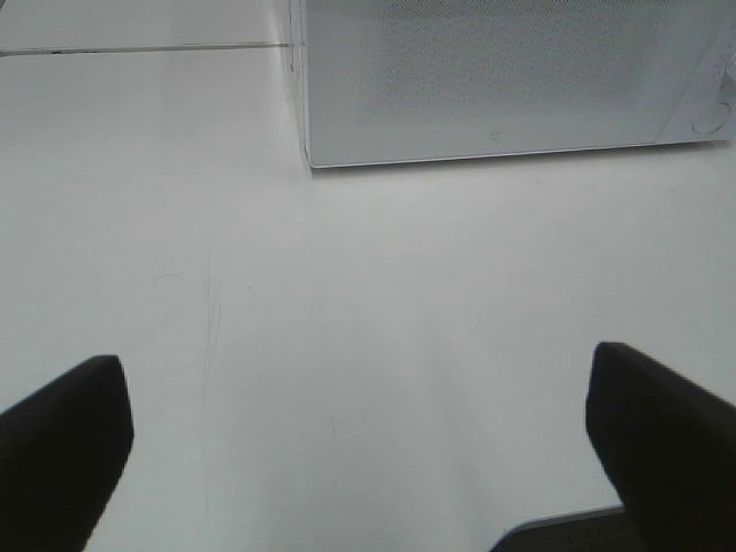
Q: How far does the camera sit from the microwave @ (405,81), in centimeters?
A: Looks like 46.1 cm.
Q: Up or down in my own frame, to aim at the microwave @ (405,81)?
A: Up, toward the microwave @ (405,81).
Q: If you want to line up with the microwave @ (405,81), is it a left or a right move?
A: Confirmed: right.
